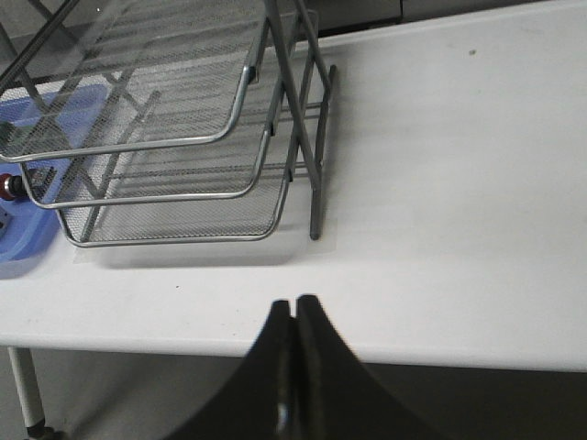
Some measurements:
**Question:** In this picture, how far from the camera is the spot at (x=522, y=251)? Answer in centimetres.
**Answer:** The spot at (x=522, y=251) sits about 39.2 centimetres away.

**Question:** depth from camera for the spot at (x=572, y=194)
Answer in centimetres.
**Answer:** 41.3 centimetres, roughly.

**Question:** whether the spot at (x=564, y=280) is farther from the viewer than the spot at (x=97, y=317)
Write 1 for yes and 0 for no.
**Answer:** 0

**Question:** Estimate depth: the spot at (x=93, y=386). Answer in centimetres.
**Answer:** I'd estimate 131.8 centimetres.

**Question:** In three-dimensional space, how far apart are the spot at (x=420, y=88) and the spot at (x=97, y=317)? Answer in centimetres.
**Answer:** Somewhere around 44.8 centimetres.

**Question:** Is the spot at (x=420, y=88) nearer the camera than the spot at (x=506, y=276) is? Write 1 for yes and 0 for no.
**Answer:** 0

**Question:** Give me the direct distance from the spot at (x=93, y=386) to the spot at (x=572, y=194). Answer in centimetres.
**Answer:** I get 133.3 centimetres.

**Question:** I'd like to know the distance between the spot at (x=506, y=276) and the spot at (x=564, y=280). Answer in centimetres.
**Answer:** Roughly 4.2 centimetres in a straight line.

